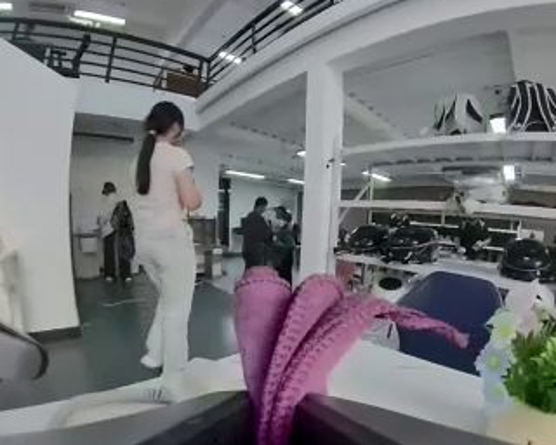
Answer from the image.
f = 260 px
[INFO] which nearer the surface at (204, 261) or the surface at (391, 252): the surface at (391, 252)
[INFO] the surface at (400, 146) depth estimate: 1.7 m
[INFO] the surface at (225, 171) z-depth: 5.7 m
